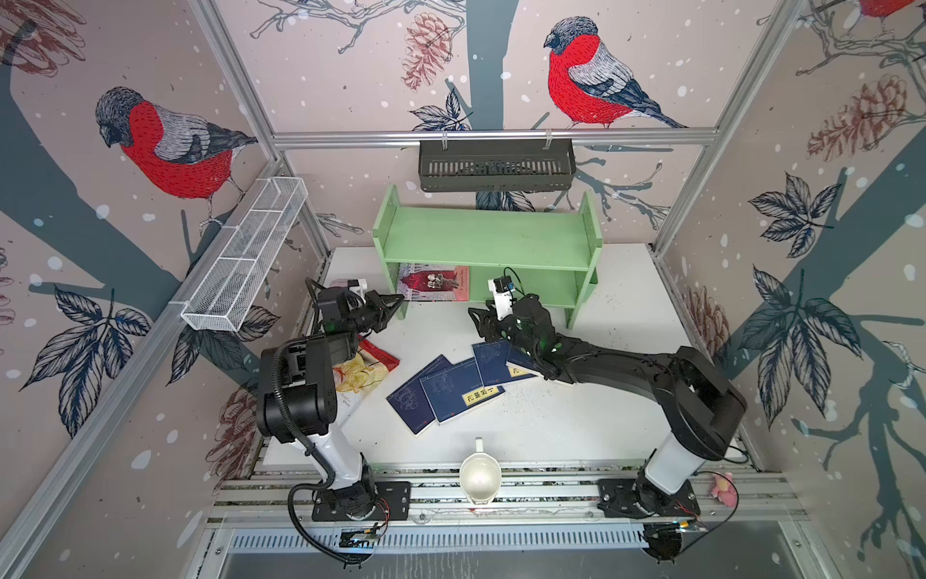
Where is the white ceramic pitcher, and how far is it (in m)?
(481, 471), 0.766 m
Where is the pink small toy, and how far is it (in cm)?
(722, 489), 73.9 cm
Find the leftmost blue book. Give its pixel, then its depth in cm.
(410, 401), 87.6 cm
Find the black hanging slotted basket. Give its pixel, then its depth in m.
(445, 164), 0.953 m
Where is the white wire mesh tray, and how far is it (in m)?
(232, 279), 0.744 m
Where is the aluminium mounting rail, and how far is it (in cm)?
(724, 498), 72.9 cm
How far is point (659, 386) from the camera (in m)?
0.473
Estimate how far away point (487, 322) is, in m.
0.749
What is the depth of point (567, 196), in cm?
112.2
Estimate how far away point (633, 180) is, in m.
1.074
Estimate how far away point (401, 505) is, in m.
0.736
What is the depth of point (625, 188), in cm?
109.8
